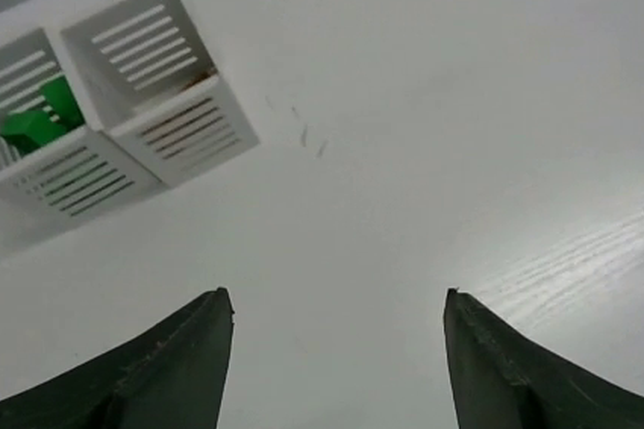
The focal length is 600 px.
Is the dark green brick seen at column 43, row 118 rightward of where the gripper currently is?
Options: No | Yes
No

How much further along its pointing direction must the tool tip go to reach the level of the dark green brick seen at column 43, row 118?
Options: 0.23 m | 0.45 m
0.23 m

